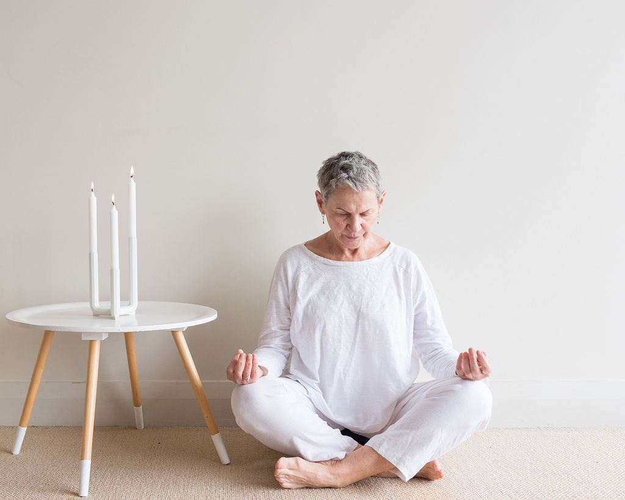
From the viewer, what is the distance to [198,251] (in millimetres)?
1713

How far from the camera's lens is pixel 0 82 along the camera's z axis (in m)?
1.67

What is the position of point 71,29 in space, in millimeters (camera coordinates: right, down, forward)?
(-825, -755, 1660)

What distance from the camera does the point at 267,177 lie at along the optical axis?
1701 millimetres

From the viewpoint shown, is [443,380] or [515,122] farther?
[515,122]

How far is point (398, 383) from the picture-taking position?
1458 millimetres

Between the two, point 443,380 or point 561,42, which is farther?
point 561,42

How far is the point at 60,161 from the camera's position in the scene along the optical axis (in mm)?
1681

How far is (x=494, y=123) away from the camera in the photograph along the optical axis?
5.63 feet

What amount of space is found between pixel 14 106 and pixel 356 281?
1318 mm

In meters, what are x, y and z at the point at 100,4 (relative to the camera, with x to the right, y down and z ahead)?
(-0.73, -0.84, 1.66)

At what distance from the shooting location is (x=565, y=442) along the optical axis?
5.31 feet

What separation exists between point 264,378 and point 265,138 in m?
0.82

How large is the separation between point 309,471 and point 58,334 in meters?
1.04

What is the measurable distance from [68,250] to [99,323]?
549 mm

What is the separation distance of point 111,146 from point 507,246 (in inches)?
56.8

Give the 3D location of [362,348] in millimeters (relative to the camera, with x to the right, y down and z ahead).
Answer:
(153, 300, 1472)

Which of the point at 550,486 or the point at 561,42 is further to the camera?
the point at 561,42

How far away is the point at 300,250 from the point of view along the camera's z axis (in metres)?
1.55

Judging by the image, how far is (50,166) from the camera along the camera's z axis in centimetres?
168

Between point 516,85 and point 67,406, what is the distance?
76.7 inches
